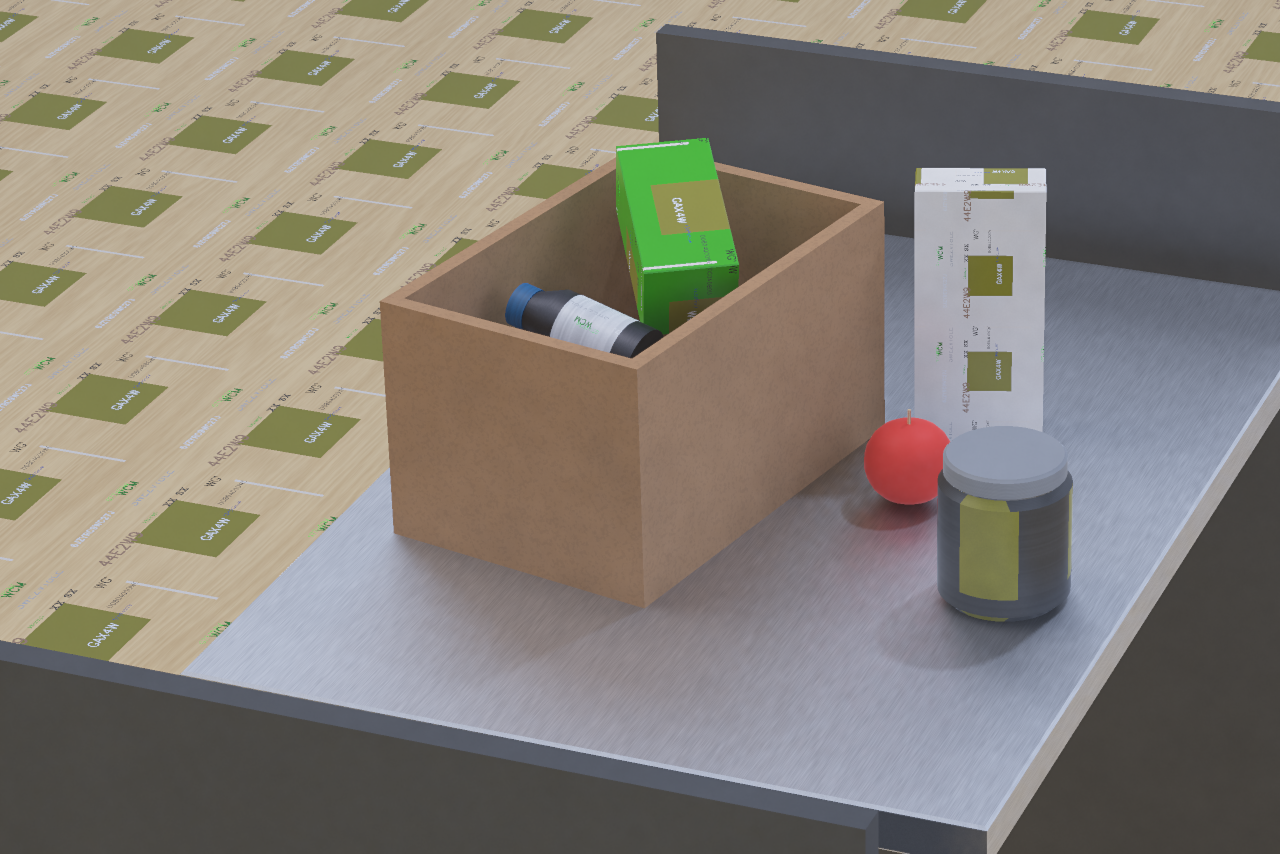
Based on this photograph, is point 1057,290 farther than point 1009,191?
Yes

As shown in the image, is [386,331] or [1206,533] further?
[1206,533]

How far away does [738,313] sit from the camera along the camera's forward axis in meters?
2.775

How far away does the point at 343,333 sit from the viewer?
4.942 m

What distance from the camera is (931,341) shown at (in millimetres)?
2924

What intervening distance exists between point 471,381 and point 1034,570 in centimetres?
38.0

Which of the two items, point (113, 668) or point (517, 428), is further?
point (517, 428)

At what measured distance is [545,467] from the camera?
276.1cm

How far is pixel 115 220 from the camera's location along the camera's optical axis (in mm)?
5248

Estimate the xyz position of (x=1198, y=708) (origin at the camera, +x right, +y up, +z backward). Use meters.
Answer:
(0.438, -0.221, -3.382)

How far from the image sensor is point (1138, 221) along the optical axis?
3220 mm

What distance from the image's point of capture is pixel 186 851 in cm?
245.3

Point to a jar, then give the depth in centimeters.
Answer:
(1004, 523), 269.4 centimeters

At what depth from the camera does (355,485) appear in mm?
4602

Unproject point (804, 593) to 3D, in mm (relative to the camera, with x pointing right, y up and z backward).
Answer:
(106, -107, -2772)

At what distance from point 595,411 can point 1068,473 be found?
0.991 ft

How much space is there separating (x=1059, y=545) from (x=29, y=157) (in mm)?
2934

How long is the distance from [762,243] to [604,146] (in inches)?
96.94
